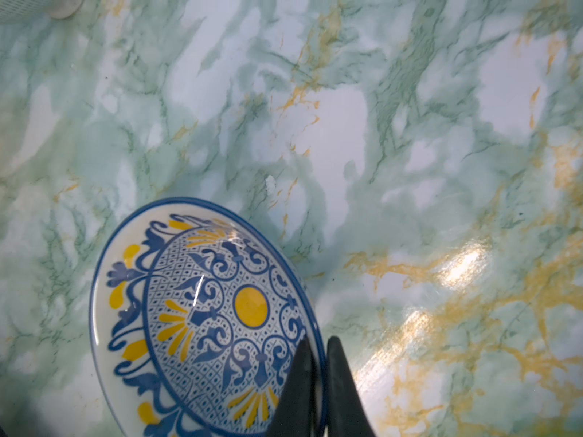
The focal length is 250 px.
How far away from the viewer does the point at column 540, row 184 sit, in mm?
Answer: 115
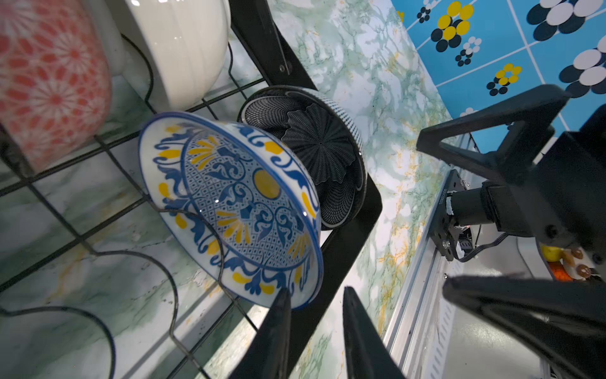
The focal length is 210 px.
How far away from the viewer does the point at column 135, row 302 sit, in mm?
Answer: 141
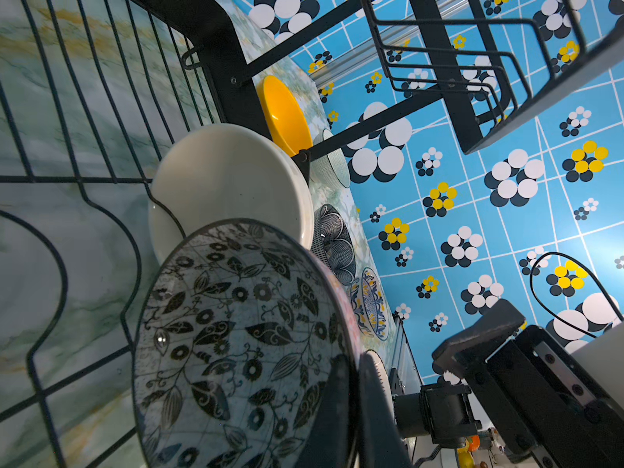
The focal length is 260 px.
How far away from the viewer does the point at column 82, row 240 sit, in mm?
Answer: 172
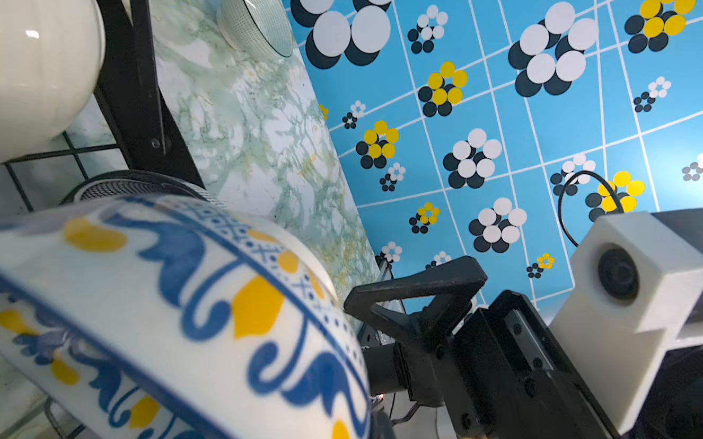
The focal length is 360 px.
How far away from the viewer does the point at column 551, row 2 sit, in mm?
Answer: 612
